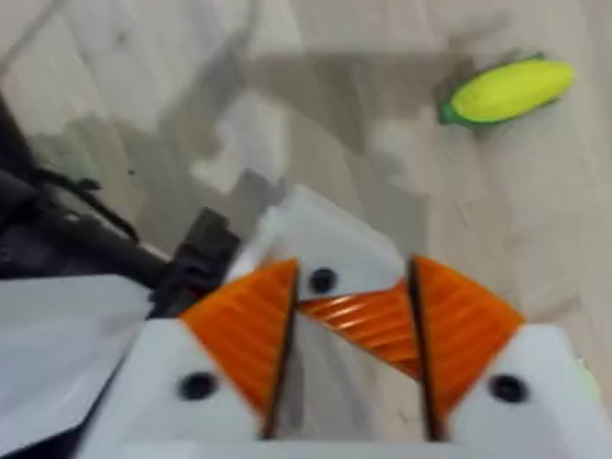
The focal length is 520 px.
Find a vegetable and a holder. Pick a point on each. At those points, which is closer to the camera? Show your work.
Vegetable: pixel (506, 89), depth ≈ 33.5 cm
Holder: pixel (313, 244), depth ≈ 19.5 cm
Compare the depths: 19.5 < 33.5
Closer to the camera: holder
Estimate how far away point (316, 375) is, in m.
0.42
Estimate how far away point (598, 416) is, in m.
0.12
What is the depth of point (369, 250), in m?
0.20
